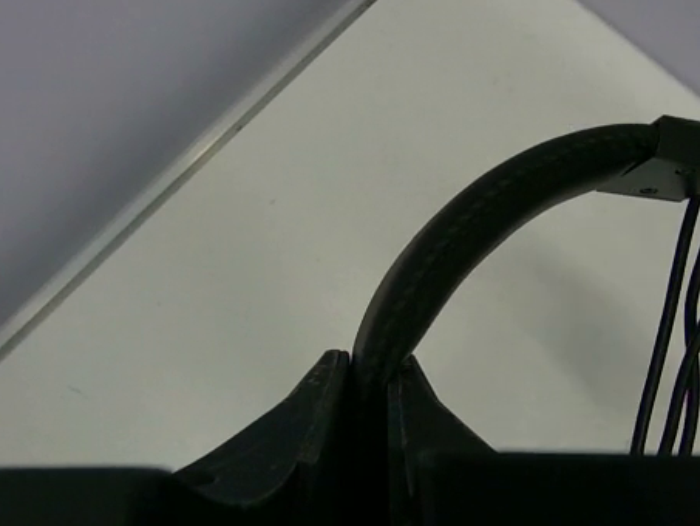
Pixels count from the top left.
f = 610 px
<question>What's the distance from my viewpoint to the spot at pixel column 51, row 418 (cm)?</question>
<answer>40.4 cm</answer>
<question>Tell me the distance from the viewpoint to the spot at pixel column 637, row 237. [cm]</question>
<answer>37.8 cm</answer>
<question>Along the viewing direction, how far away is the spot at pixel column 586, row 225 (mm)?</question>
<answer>384 mm</answer>
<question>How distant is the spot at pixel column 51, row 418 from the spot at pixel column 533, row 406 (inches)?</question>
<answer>12.3 in</answer>
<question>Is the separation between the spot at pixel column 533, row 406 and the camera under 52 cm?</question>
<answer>yes</answer>
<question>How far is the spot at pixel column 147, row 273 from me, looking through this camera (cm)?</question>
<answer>41.9 cm</answer>
